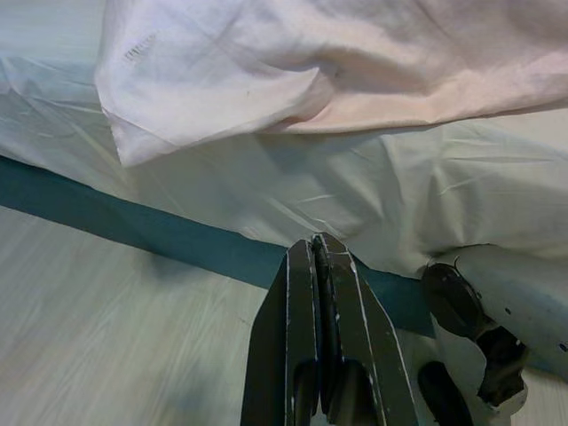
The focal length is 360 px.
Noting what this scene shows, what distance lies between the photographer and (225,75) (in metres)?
0.301

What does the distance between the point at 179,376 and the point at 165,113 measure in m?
0.470

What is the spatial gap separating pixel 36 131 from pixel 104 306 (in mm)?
338

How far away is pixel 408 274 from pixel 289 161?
21.3 centimetres

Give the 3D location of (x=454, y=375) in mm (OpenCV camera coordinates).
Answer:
(221, 228, 483)

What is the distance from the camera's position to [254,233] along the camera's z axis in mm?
489

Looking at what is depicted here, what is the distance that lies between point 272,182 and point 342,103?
12.2 cm

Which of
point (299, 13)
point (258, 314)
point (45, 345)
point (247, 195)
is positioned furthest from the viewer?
point (45, 345)

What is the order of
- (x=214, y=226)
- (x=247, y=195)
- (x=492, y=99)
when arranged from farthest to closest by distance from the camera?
(x=214, y=226) → (x=247, y=195) → (x=492, y=99)

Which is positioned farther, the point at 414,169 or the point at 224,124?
the point at 414,169

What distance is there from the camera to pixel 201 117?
0.986ft

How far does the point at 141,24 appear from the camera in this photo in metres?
0.286

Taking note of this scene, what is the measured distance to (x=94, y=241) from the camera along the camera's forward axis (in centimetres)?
74.9

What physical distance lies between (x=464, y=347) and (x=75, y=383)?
592mm

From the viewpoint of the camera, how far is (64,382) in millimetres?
582

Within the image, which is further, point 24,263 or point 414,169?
point 24,263

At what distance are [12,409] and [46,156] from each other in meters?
0.401

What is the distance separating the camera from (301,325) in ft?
0.235

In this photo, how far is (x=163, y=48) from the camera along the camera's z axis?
0.290 m

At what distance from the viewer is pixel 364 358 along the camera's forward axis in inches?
2.57

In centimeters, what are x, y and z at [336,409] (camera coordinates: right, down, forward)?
(0.9, 3.8, 6.7)

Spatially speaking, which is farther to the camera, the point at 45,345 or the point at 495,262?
the point at 45,345

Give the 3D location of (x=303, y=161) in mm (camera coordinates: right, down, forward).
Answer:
(13, -49, 383)
